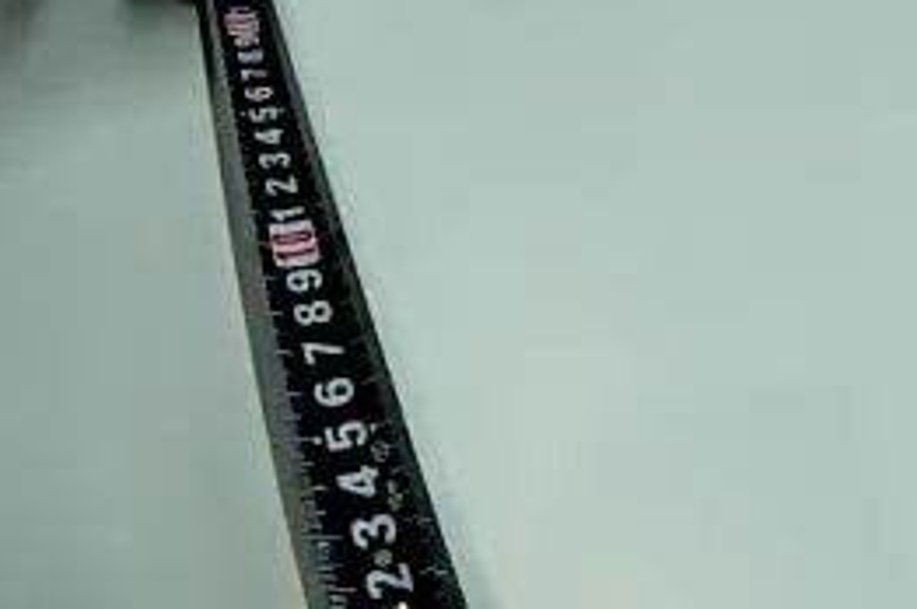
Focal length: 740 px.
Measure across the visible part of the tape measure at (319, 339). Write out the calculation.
Physical size ≈ 2.4 cm
Endpoints: (258, 360), (368, 324)
Size in pixels = sqrt((368 - 258)^2 + (360 - 324)^2) = 116 px
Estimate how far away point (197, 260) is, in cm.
18.0
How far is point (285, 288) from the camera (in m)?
0.161
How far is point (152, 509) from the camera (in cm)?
14.1
